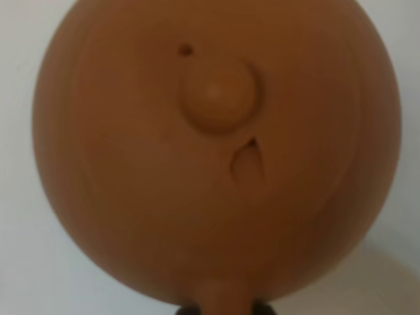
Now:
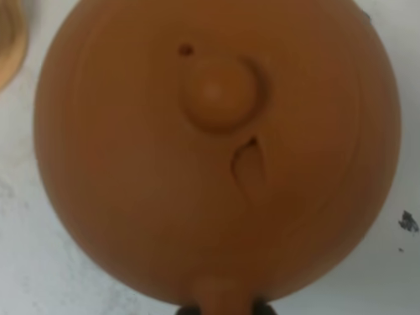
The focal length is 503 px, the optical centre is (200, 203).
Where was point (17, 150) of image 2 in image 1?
out of view
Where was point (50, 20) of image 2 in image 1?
out of view
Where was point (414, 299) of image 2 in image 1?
hidden
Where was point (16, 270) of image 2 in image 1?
out of view
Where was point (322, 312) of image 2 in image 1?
out of view
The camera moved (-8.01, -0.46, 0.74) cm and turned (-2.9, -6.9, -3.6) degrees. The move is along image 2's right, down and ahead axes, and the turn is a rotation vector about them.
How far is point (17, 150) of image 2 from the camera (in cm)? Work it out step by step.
Match in image 1: out of view, so can't triangulate
Depth by eye ~ 25.0 cm
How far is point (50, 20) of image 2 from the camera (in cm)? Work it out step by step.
Match in image 1: out of view, so can't triangulate
Depth by eye ~ 25.9 cm
